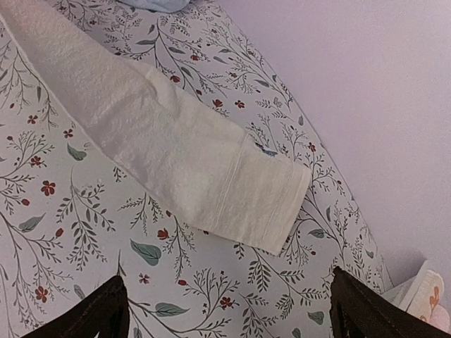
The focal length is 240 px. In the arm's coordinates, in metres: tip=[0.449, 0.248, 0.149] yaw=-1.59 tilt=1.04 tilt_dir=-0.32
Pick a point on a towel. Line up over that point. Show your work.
Towel: pixel (198, 162)
Going straight down, the gripper lands at: (164, 290)
Error right in the image ≈ 0.023 m
Error up in the image ≈ 0.135 m
Image right, in the arm's axes = (cos(yaw), sin(yaw)) = (cos(-1.59), sin(-1.59)) = (-0.019, -1.000)
Image up, in the arm's axes = (-sin(yaw), cos(yaw)) = (1.000, -0.019)
Move = error right × image right + error up × image up = 0.023 × (-0.019, -1.000) + 0.135 × (1.000, -0.019) = (0.135, -0.026) m
Target = tip + move = (0.449, 0.248) + (0.135, -0.026) = (0.584, 0.222) m
Length of the move = √(0.135² + (-0.026)²) = 0.137 m
Lined up to begin with (within 0.02 m)? 0.137 ≥ 0.02, so no
